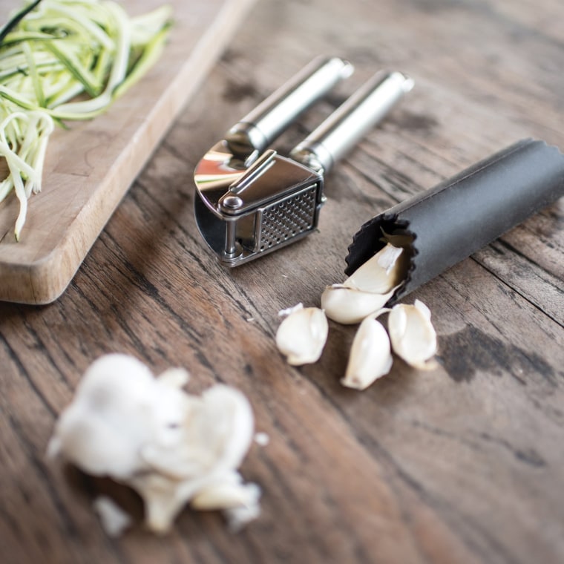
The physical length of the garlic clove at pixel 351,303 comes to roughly 2.9 cm.
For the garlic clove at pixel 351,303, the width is 1.5 cm.
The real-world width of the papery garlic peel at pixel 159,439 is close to 5.9 cm.
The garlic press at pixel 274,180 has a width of 5.6 cm.
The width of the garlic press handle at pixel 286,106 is 1.7 cm.
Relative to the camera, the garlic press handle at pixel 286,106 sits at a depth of 56.8 cm.
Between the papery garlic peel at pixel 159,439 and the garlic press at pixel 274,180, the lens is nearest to the papery garlic peel.
